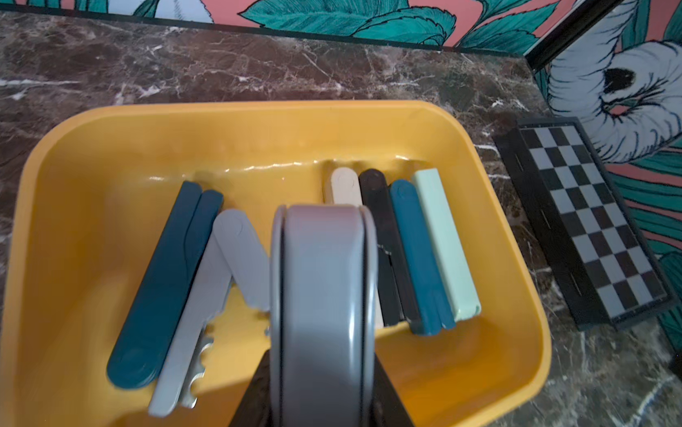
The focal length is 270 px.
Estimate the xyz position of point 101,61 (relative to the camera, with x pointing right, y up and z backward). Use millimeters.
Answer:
(-243, 145, -256)

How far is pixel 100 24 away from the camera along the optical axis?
26.7 centimetres

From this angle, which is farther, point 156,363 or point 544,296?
point 544,296

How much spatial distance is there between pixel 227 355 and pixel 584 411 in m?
0.37

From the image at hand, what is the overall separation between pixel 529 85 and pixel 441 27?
0.592 feet

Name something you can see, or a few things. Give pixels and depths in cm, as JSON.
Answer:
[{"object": "folded grey pliers", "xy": [324, 292], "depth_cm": 6.9}, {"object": "open grey pliers", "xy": [196, 309], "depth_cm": 19.6}, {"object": "folded dark teal pliers", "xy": [164, 284], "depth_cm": 19.1}]

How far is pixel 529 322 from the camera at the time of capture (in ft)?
0.81

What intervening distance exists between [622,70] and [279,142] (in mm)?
569

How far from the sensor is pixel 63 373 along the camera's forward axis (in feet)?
0.51

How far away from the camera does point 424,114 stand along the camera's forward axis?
28.4 cm

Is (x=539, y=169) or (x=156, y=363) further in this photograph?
(x=539, y=169)

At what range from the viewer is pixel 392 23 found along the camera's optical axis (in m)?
0.42

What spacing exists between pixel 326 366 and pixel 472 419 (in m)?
0.18

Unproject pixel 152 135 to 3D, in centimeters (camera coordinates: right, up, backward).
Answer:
(-14.3, 5.5, -19.7)

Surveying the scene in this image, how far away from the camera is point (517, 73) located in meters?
0.49

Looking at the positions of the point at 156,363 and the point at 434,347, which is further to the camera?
the point at 434,347

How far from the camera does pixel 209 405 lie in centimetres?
19.9

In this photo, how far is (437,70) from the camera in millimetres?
427
